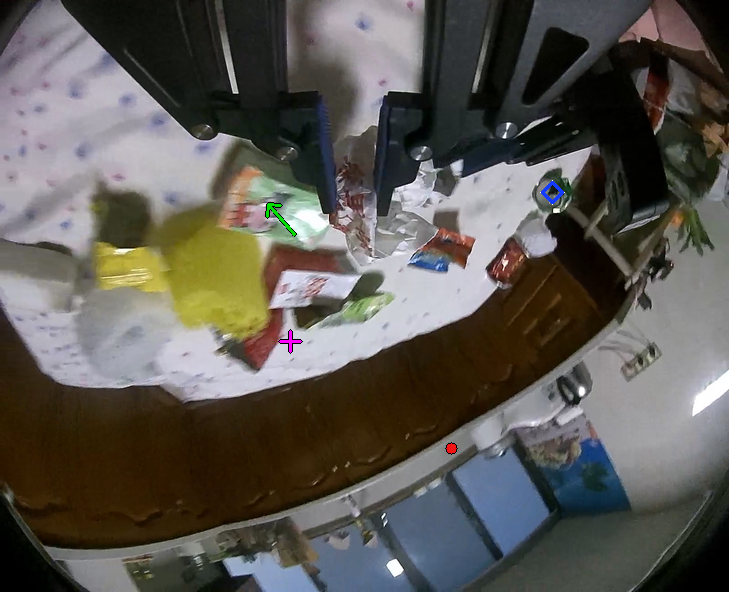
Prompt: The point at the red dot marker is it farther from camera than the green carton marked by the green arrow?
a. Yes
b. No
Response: a

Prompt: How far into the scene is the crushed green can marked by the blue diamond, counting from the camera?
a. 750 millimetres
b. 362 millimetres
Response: b

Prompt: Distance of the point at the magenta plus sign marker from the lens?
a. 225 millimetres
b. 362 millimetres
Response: b

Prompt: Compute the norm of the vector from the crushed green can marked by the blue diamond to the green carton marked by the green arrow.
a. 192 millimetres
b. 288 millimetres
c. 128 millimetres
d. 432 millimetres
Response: d

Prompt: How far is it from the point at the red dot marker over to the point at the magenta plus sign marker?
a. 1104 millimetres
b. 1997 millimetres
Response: b

